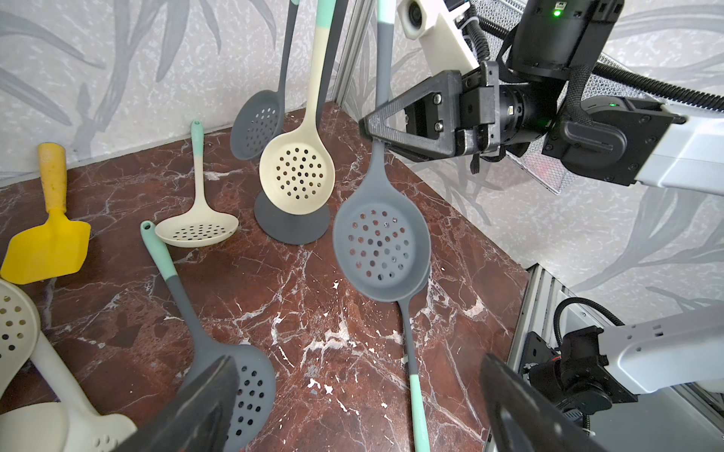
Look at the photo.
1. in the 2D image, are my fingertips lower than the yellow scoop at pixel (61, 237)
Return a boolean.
True.
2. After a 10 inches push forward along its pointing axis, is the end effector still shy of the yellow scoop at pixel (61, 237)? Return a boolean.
false
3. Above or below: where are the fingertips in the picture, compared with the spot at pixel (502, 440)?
The fingertips appear above the spot at pixel (502, 440) in the picture.
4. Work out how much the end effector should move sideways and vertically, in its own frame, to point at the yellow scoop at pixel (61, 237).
It's 375 millimeters left and 69 millimeters down in the gripper's frame.
